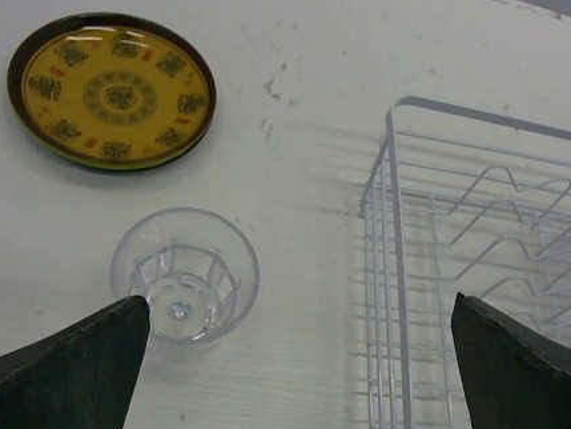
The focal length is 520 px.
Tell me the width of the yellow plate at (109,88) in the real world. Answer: It measures about 0.151 m.
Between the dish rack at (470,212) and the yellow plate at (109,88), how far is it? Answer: I'd say 0.333 m.
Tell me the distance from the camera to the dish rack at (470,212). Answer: I'd say 0.490 m.
